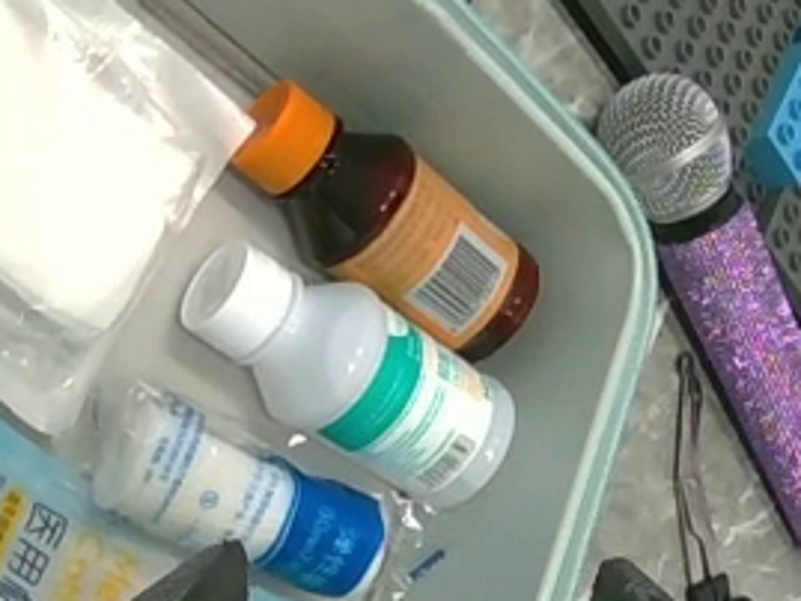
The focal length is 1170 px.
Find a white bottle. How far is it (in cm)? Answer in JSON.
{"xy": [358, 379], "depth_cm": 32.2}
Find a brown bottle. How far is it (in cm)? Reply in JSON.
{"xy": [385, 224], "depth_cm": 33.3}
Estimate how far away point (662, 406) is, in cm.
49.4
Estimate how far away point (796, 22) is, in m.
0.542
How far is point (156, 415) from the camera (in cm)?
29.7
